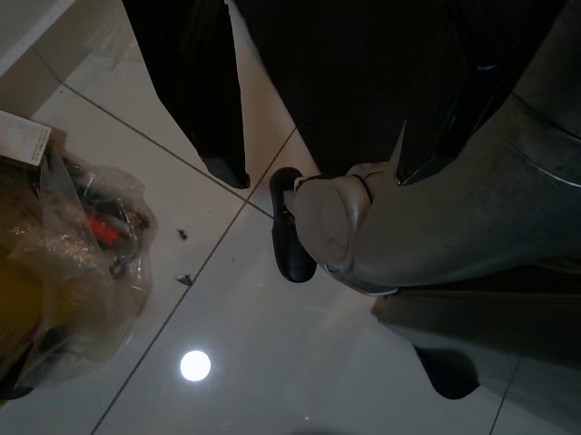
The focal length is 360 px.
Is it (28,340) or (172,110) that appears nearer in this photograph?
(172,110)

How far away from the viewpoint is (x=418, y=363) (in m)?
0.619

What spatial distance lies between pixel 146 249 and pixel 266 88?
35.1 cm

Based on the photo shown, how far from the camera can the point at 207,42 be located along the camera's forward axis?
0.072 m

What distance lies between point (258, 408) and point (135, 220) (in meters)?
0.348

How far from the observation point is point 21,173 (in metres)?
0.466

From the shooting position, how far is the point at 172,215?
1.878 feet

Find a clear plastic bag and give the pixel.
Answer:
[64,263]

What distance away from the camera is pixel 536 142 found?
4.32 inches

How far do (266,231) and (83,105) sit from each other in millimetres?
358

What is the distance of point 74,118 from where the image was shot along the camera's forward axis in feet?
1.831

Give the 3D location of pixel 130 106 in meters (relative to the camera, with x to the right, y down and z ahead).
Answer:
(-0.264, -0.195, 0.586)

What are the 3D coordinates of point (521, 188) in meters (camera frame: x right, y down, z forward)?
(0.084, -0.013, 0.127)

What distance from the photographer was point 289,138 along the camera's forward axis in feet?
2.110

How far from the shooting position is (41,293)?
0.405 metres

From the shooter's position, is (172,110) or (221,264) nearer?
(172,110)

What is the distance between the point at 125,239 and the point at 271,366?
0.301 meters

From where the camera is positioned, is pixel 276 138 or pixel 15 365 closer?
pixel 15 365
